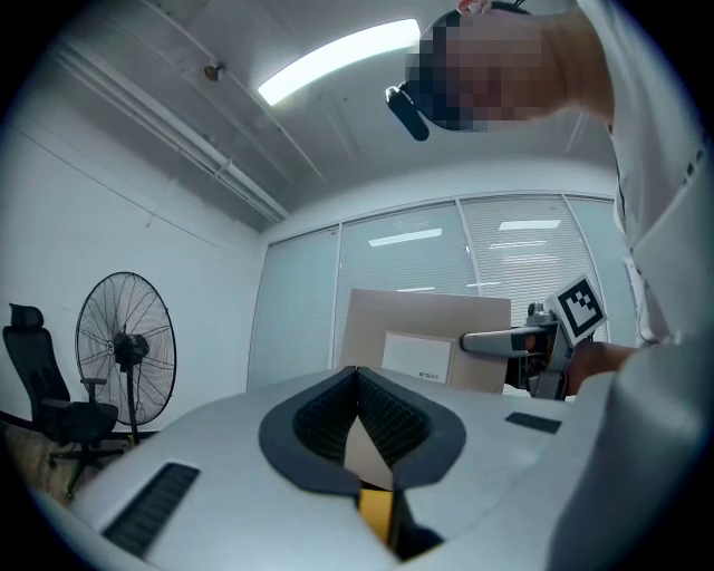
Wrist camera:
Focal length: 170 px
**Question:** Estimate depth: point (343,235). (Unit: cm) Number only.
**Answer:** 166.9

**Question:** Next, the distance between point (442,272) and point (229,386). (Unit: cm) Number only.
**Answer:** 246.5

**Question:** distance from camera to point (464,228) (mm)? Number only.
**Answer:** 1210

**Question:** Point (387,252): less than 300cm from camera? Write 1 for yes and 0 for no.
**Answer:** 1

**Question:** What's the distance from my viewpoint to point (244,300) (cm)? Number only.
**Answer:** 195.4

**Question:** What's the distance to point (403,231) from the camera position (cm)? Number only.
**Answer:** 142.9

